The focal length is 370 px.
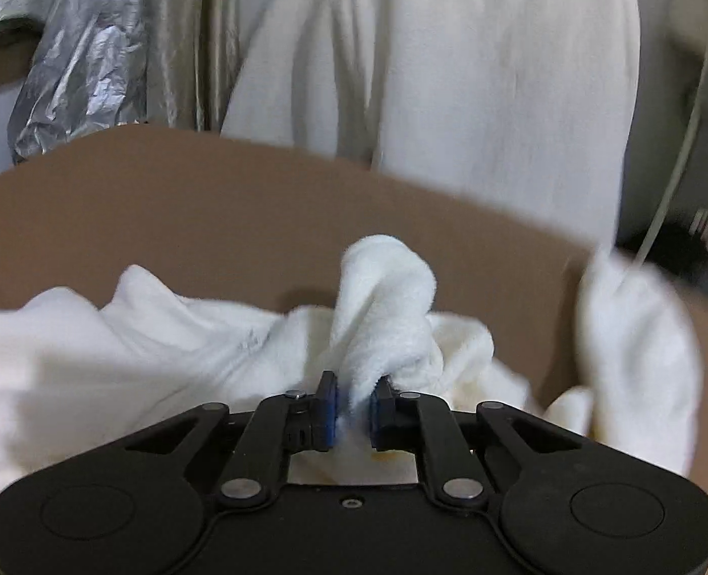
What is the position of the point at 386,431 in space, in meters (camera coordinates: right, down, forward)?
(0.009, 0.039, 0.095)

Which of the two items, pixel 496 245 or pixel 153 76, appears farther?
pixel 153 76

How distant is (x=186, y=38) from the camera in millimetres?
843

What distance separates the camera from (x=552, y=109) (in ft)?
1.666

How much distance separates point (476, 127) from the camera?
0.550m

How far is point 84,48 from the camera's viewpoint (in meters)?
0.636

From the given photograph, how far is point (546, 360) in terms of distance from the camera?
219 mm

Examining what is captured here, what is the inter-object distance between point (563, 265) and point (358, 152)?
450 mm

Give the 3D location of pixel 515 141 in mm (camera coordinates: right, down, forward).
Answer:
(269, -242, 546)

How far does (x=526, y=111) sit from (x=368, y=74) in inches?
10.76

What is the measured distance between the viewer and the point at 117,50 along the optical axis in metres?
0.716

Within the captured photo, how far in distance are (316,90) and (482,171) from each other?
35.1cm

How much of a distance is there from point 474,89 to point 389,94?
5.61 inches

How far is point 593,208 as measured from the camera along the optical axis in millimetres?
544

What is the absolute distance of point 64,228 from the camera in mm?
257

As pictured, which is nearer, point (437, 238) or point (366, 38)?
point (437, 238)

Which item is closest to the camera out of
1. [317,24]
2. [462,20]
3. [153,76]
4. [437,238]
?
[437,238]

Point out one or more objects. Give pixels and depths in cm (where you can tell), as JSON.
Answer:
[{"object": "thin white cord", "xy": [686, 149]}, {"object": "white cloth", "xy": [456, 71], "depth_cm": 51.7}]
